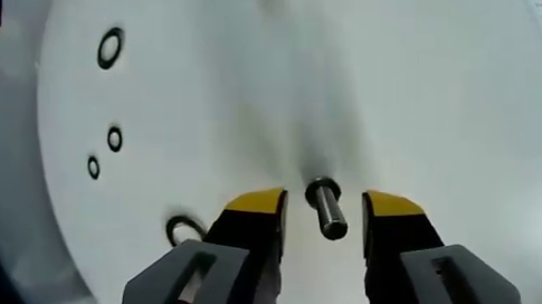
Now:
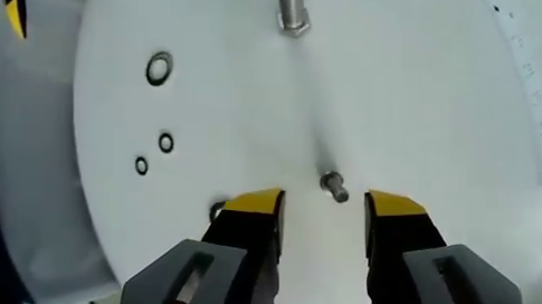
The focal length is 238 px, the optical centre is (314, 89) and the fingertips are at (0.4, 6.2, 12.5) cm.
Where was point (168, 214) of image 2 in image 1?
[125, 226]
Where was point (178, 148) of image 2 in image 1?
[126, 146]
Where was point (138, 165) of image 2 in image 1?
[90, 167]
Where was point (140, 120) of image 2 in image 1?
[91, 111]
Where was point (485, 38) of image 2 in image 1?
[509, 2]
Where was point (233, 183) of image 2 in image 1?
[194, 191]
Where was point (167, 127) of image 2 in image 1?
[116, 120]
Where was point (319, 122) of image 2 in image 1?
[302, 104]
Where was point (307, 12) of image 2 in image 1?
out of view
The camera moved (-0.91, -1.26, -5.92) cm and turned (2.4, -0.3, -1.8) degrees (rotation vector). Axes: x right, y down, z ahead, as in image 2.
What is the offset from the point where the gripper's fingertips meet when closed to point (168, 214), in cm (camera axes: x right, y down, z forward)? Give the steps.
Match in image 1: (125, 226)
Lens distortion: too large to triangulate
Estimated depth: about 17.1 cm
Right of the camera: about -14.0 cm
Down from the camera: about 11.8 cm
From the fingertips = (right, down, depth) - fingertips = (-14.0, 11.8, 17.1) - (0.4, 6.2, 12.5) = (-14.4, 5.6, 4.6) cm
If I closed now, would that point be between the fingertips? no
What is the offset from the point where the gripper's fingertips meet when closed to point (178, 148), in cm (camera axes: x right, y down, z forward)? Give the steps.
Match in image 1: (126, 146)
Lens distortion: too large to triangulate
Estimated depth: about 18.6 cm
Right of the camera: about -12.5 cm
Down from the camera: about 5.4 cm
From the fingertips = (right, down, depth) - fingertips = (-12.5, 5.4, 18.6) - (0.4, 6.2, 12.5) = (-12.9, -0.8, 6.1) cm
If I closed now, would that point be between the fingertips? no
